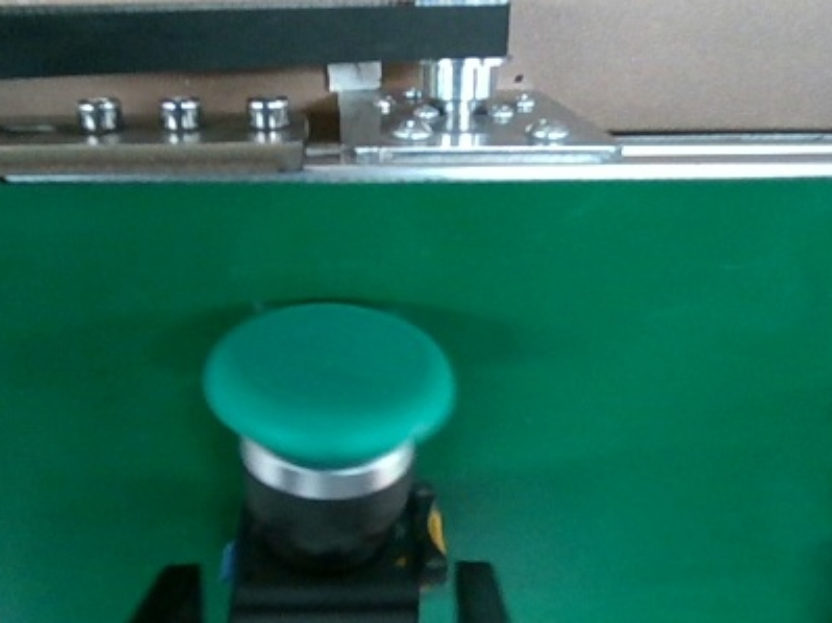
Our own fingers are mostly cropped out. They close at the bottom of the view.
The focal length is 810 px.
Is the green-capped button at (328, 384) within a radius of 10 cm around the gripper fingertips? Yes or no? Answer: Yes.
